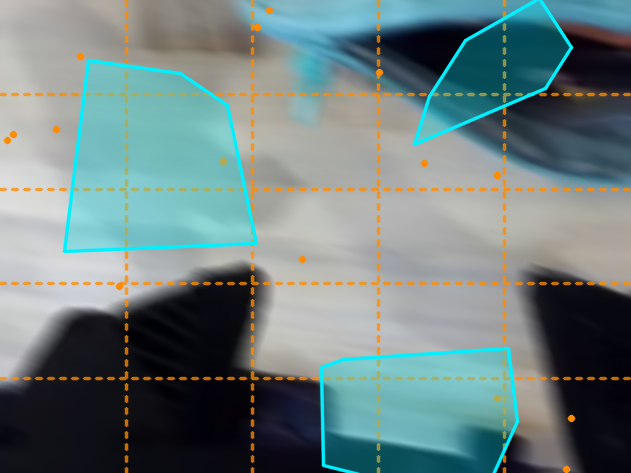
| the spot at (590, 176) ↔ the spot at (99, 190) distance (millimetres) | 371 |
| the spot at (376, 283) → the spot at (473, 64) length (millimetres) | 200 |
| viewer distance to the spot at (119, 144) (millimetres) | 450 |
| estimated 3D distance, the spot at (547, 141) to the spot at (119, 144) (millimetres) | 313 |
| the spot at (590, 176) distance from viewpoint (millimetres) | 249 |
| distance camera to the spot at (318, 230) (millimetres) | 433 |
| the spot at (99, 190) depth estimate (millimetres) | 482 |
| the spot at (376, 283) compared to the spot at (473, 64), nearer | spot at (473, 64) |
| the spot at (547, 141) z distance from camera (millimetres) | 265 |
